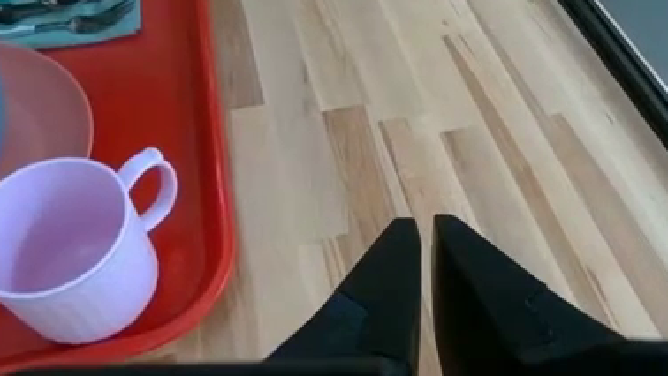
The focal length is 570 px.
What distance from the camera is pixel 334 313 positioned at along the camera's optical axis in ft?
0.229

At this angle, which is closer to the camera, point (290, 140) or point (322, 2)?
point (290, 140)

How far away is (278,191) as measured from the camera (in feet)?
1.443

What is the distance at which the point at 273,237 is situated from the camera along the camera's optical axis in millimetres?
419

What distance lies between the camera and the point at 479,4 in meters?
0.567

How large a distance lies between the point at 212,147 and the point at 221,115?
0.167 ft

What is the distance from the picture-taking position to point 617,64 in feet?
1.673

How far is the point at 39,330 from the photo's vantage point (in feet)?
1.118

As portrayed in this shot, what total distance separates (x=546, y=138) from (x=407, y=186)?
131 mm

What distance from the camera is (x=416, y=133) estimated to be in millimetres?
472

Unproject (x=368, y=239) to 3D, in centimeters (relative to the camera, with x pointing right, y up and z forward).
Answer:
(2.5, -3.6, 41.8)

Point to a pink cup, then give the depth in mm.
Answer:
(64, 255), 379 mm

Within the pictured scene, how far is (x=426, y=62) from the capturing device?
0.519 meters

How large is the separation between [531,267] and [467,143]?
11.5cm

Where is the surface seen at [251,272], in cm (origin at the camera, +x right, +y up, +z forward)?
(-5.6, -5.7, 40.3)

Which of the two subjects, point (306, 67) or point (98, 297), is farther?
point (306, 67)

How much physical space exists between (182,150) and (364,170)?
0.143 metres

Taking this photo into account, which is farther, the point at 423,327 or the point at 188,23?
the point at 188,23
